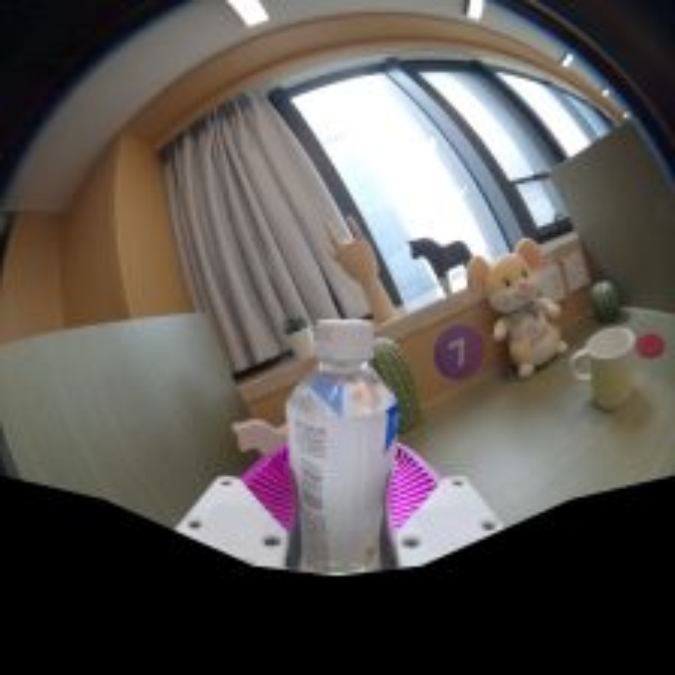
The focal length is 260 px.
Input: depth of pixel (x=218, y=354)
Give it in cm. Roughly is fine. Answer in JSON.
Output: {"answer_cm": 57}
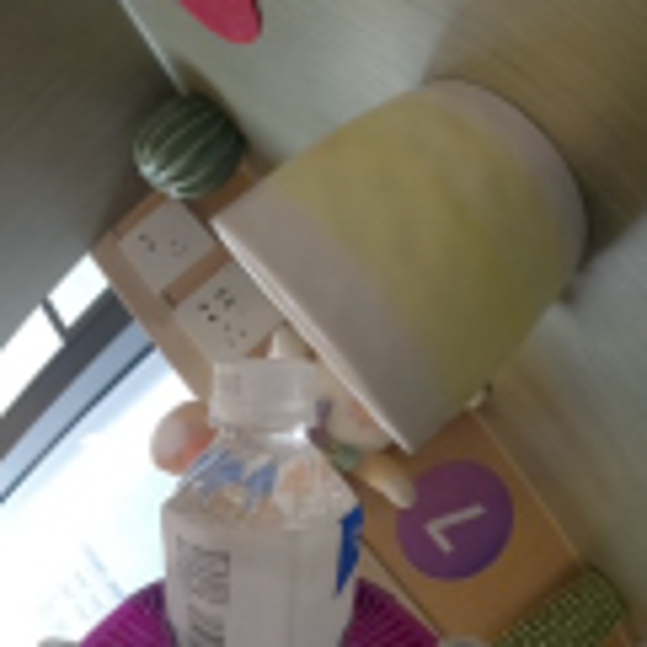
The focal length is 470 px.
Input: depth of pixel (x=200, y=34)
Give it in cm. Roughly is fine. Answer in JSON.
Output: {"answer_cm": 25}
